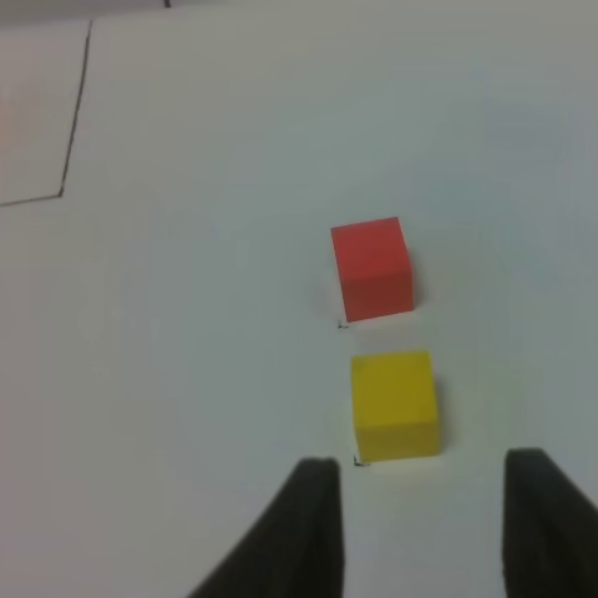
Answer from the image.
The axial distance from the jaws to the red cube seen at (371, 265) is 11.5 inches.
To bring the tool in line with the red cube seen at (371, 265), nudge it left.
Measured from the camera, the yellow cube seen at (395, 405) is 14.1 inches away.
